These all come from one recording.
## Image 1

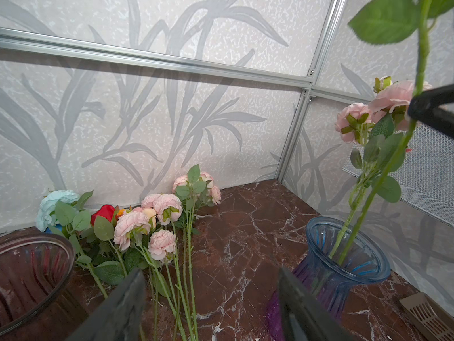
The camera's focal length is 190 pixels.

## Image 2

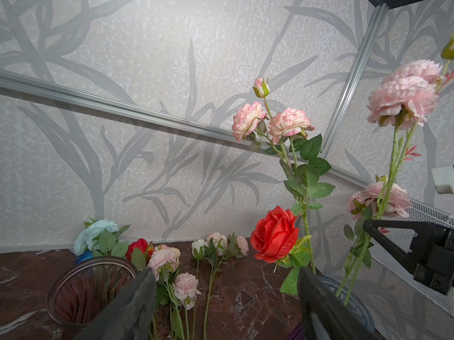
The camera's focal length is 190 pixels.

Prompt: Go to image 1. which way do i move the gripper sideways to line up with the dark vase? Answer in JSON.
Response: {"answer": "right"}

